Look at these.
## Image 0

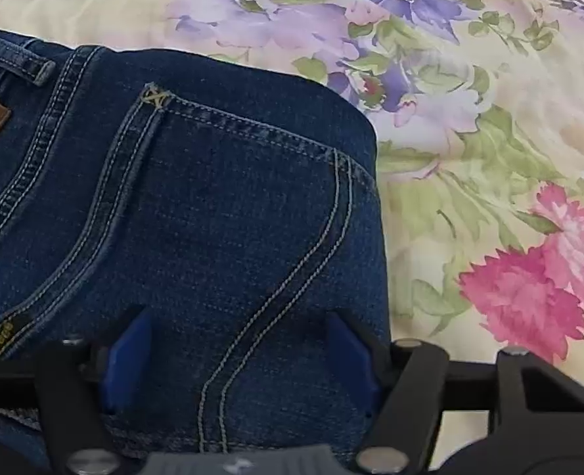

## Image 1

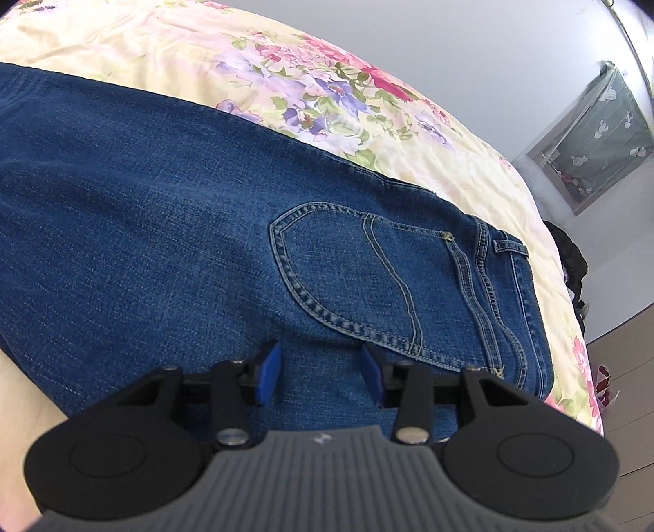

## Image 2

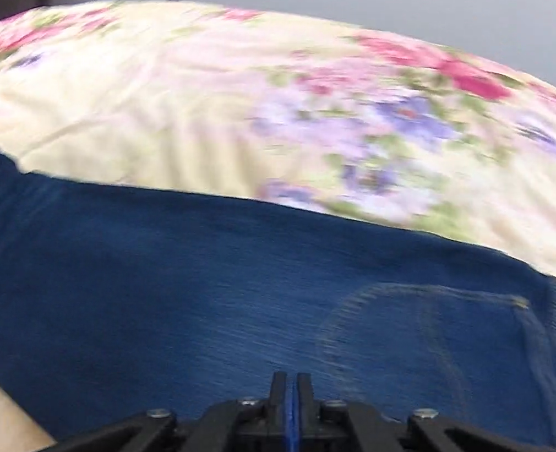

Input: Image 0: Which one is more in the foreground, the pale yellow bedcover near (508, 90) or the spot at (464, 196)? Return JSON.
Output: {"estimate": "spot at (464, 196)"}
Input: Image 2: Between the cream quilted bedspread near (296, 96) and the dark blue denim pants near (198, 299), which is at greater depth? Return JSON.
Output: {"estimate": "cream quilted bedspread"}
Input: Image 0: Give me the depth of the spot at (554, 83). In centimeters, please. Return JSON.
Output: {"estimate_cm": 30.8}
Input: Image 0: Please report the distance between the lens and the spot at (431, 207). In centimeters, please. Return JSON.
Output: {"estimate_cm": 24.1}
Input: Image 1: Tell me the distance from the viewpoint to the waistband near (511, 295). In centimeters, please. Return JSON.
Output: {"estimate_cm": 25.7}
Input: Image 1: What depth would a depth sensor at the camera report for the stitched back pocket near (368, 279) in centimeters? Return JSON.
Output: {"estimate_cm": 20.6}
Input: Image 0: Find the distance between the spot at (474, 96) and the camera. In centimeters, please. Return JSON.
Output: {"estimate_cm": 28.7}
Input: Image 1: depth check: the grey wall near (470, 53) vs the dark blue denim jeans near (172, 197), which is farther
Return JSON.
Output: {"estimate": "grey wall"}
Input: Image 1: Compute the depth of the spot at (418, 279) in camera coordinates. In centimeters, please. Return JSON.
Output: {"estimate_cm": 22.7}
